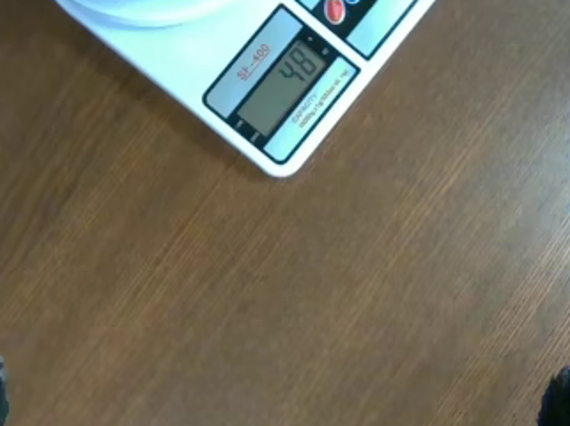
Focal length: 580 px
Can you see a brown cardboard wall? No.
